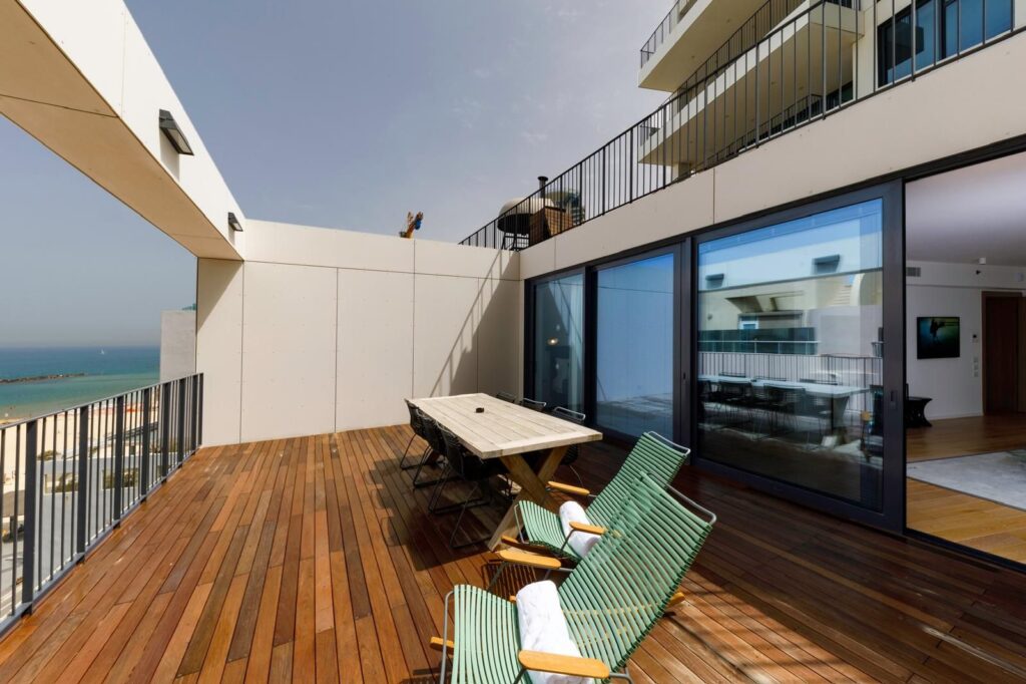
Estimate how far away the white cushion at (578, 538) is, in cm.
249.9
